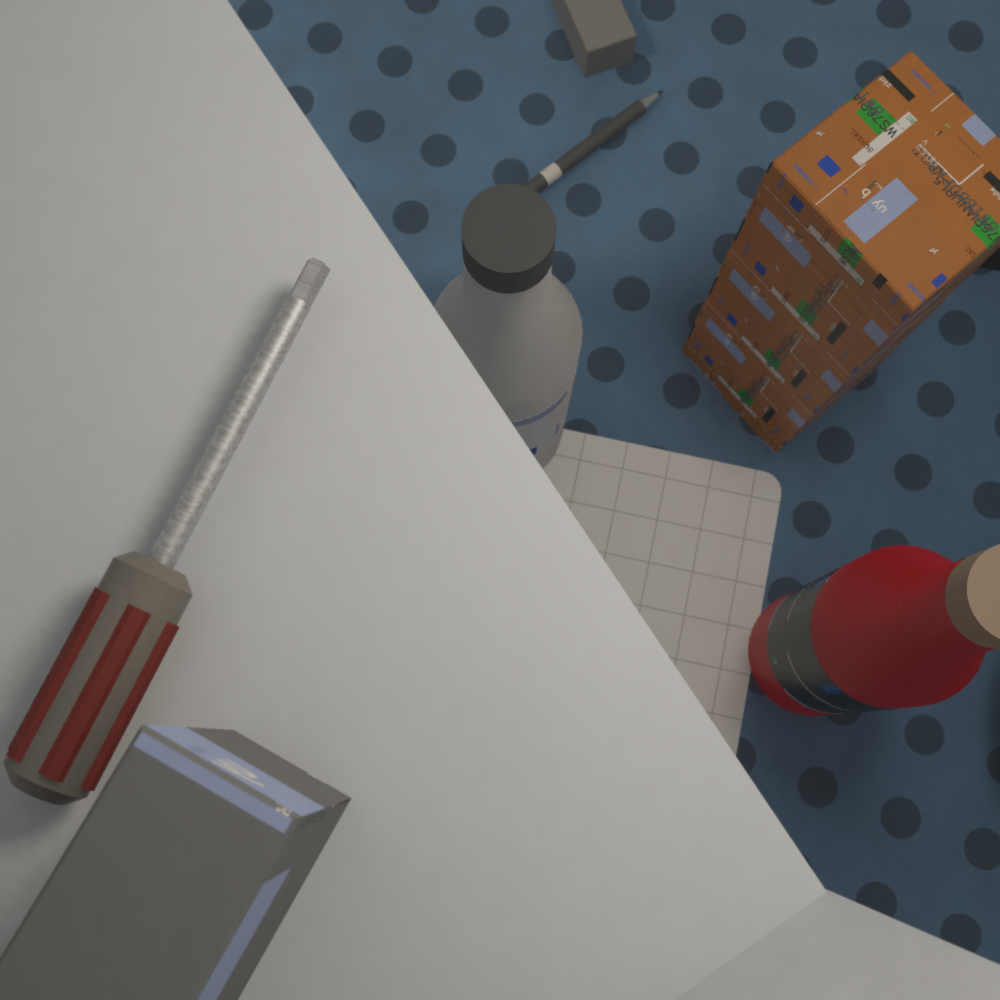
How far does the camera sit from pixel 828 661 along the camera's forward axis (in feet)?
1.445

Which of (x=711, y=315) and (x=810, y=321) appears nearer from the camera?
(x=810, y=321)

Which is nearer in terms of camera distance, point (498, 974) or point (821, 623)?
point (498, 974)

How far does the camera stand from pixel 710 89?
630mm

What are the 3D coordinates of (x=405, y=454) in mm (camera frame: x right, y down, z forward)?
(-21, -10, 259)

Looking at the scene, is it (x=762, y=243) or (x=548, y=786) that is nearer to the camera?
(x=548, y=786)

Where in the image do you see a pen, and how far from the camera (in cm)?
[591, 143], 61.5 cm

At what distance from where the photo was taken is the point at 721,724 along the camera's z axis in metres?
0.560

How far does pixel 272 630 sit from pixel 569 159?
425mm

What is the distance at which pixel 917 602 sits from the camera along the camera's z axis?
381mm

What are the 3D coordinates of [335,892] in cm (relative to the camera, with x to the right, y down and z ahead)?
(-3.4, 8.1, 24.0)

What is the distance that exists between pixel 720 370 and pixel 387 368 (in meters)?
0.339

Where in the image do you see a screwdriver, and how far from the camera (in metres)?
[137, 607], 0.233 metres

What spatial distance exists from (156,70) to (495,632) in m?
0.156

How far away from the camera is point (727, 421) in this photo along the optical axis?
23.30 inches

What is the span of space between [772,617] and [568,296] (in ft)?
0.602

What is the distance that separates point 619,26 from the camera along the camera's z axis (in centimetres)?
61.0

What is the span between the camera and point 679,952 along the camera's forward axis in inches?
9.36

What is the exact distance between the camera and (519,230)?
14.34 inches
